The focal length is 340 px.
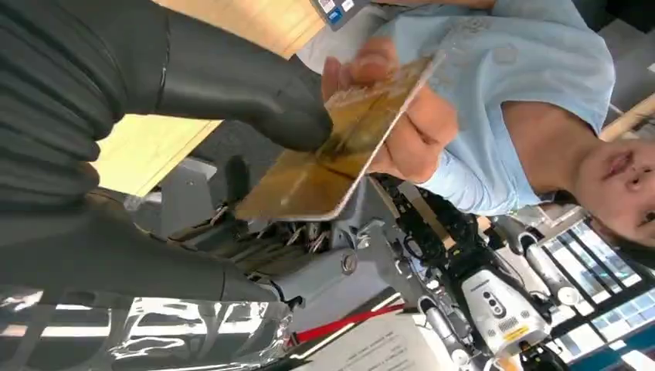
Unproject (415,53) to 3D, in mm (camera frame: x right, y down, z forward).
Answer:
(189, -290, 716)

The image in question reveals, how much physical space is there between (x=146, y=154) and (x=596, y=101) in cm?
75.0

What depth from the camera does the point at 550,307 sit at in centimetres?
164.5

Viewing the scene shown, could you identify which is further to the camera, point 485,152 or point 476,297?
point 476,297

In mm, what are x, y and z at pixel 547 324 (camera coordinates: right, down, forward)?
(1036, 643, 1564)

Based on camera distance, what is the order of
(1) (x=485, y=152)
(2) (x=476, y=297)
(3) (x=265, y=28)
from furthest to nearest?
(2) (x=476, y=297), (1) (x=485, y=152), (3) (x=265, y=28)

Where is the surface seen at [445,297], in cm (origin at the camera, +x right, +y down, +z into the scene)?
(65.7, 61.2, 186.8)

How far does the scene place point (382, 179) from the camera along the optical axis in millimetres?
2304

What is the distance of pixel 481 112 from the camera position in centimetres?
62.3

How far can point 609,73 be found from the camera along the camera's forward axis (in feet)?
1.876

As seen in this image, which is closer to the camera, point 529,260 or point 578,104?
point 578,104

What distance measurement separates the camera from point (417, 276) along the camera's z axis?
1968 mm

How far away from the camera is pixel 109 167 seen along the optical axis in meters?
0.493

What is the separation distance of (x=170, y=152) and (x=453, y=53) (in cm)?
56.9

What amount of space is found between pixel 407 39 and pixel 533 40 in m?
0.236

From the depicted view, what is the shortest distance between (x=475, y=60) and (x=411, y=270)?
5.087 ft

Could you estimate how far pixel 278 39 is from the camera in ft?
1.521

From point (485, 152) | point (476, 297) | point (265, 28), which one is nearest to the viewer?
point (265, 28)

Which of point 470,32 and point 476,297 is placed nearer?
point 470,32

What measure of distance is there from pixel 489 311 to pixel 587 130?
4.466ft

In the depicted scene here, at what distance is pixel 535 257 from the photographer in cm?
167.8

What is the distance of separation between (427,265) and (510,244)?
46.0cm

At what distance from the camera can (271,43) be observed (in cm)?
46.4
